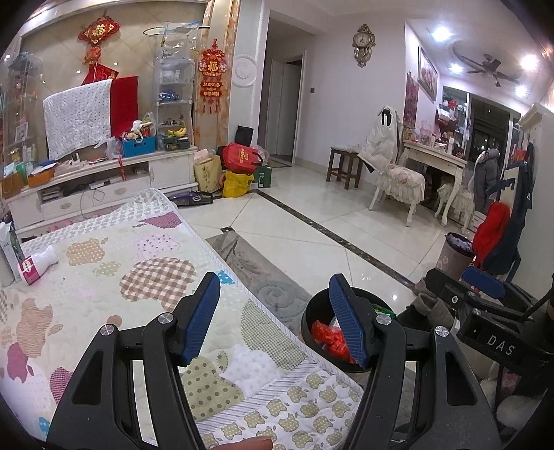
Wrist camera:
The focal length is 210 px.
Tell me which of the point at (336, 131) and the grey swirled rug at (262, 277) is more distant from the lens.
point at (336, 131)

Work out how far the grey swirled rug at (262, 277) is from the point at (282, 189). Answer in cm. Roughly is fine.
142

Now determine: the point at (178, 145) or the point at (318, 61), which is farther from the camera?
point at (318, 61)

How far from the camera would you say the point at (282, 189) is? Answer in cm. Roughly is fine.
231

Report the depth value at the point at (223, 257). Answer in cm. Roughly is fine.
116

